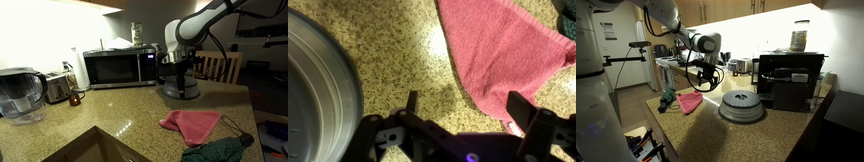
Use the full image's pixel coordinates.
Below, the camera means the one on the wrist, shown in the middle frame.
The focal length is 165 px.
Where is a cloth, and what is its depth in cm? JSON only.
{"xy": [499, 56], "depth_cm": 24.9}
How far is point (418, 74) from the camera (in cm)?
24.2
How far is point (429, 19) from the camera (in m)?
0.23
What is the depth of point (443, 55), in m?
0.24
